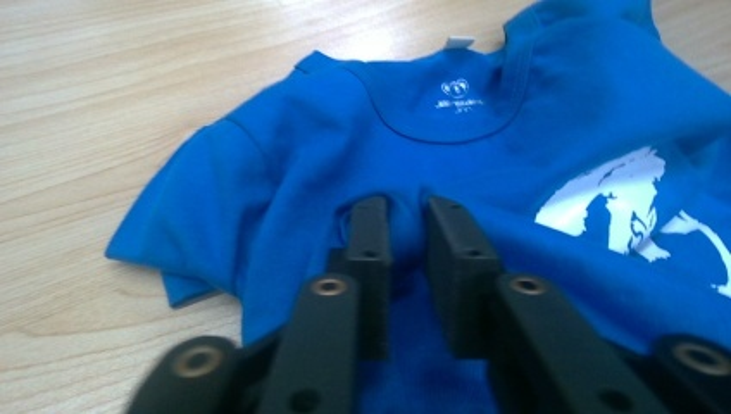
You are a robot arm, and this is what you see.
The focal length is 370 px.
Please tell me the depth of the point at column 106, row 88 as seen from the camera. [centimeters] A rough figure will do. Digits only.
18
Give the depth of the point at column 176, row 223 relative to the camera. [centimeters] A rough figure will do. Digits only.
10
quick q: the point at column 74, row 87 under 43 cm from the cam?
yes
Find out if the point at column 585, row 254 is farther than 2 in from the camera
yes
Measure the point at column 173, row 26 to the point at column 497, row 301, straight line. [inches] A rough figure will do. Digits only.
9
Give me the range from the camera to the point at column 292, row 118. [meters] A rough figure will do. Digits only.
0.14
